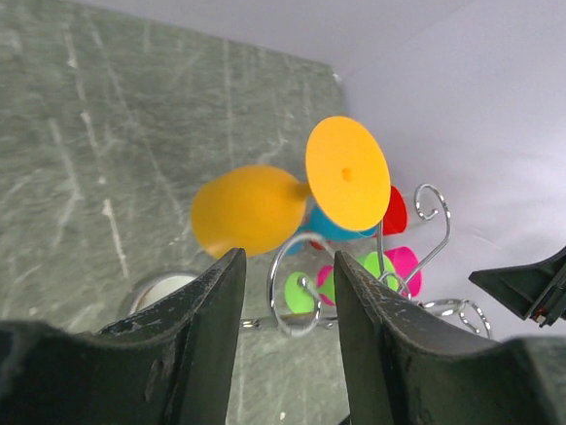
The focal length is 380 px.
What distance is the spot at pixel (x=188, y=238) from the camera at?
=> 53.2 centimeters
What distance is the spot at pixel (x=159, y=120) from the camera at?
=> 54.9 centimeters
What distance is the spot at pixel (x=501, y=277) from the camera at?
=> 46.1 centimeters
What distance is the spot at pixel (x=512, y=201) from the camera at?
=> 73.0 centimeters
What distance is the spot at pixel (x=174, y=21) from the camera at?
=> 60.3 centimeters
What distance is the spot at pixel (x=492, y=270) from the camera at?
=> 46.9 centimeters
